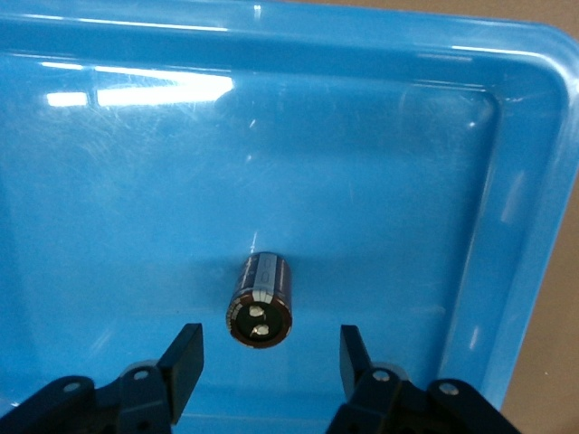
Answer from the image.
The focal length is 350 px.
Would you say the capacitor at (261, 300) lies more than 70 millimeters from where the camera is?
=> yes
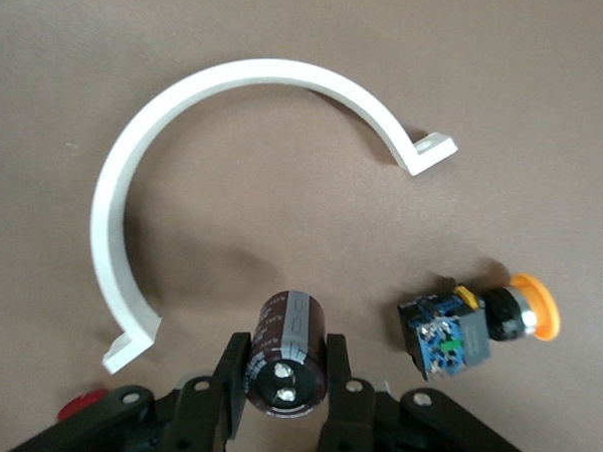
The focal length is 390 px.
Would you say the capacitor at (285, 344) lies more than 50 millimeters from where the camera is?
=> yes
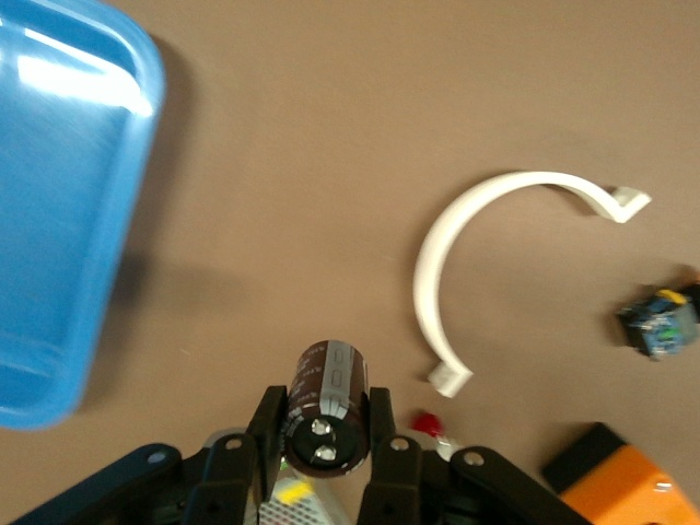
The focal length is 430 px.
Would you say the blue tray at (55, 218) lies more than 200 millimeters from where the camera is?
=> yes
